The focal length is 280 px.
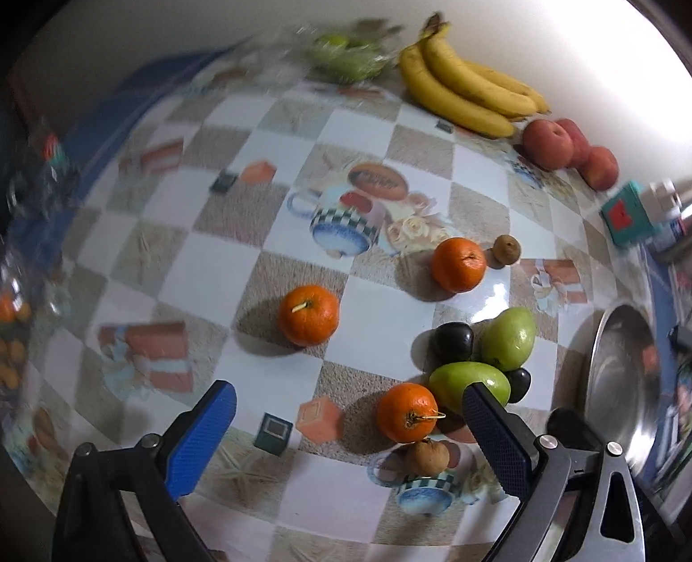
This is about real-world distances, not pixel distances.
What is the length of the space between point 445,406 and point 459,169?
8.58 inches

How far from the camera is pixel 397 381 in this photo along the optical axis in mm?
169

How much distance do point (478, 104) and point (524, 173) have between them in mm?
99

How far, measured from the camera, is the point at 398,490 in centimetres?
14.0

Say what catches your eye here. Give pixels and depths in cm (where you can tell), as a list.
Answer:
- orange [408,411]: 13.4 cm
- green mango [467,379]
- checked table [263,237]: 19.7 cm

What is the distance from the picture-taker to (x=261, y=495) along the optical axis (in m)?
0.131

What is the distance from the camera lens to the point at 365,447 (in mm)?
150

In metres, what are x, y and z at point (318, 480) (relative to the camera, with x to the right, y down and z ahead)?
(-0.017, 0.125, 0.139)

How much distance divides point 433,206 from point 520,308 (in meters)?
0.112

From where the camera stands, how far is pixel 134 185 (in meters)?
0.206

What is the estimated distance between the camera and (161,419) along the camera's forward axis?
140 mm

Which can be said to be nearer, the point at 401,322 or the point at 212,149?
the point at 401,322

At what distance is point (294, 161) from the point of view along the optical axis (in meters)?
0.226

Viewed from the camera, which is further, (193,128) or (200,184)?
(193,128)

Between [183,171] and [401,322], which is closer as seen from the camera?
[401,322]

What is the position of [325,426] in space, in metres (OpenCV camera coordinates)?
(-0.013, 0.090, 0.153)

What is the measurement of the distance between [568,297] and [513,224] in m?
0.095

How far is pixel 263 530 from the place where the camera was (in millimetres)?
120
